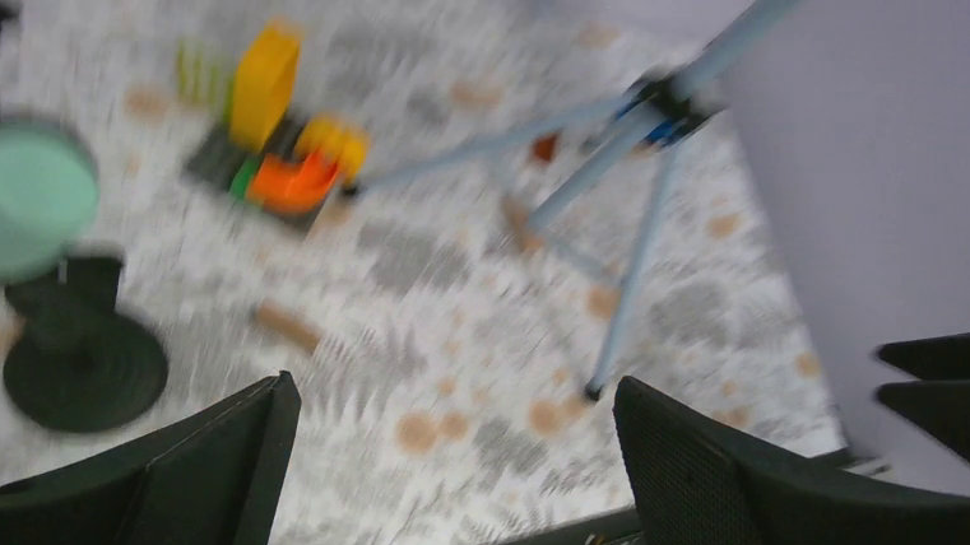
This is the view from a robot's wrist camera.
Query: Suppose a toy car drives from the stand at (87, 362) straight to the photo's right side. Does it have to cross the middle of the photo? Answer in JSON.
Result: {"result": "yes"}
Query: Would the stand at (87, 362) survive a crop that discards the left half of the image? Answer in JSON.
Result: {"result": "no"}
